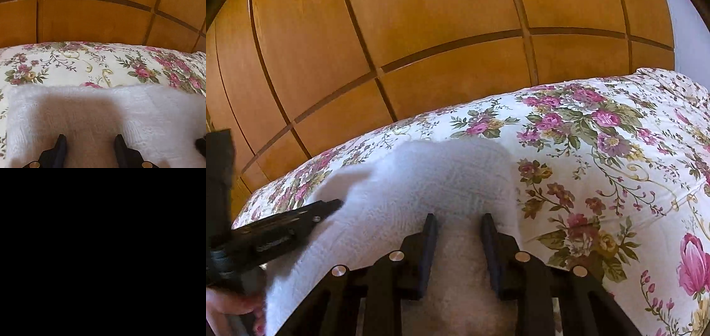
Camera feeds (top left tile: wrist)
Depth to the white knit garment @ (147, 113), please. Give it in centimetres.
Roughly 14.5 centimetres from the viewpoint.
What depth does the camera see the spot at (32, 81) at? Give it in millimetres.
Estimated at 206 millimetres.
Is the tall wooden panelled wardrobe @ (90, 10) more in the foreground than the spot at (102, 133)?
No.
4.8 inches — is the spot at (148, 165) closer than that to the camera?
Yes.
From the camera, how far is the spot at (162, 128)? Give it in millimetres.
It's about 133 millimetres away.
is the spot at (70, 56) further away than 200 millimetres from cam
Yes.
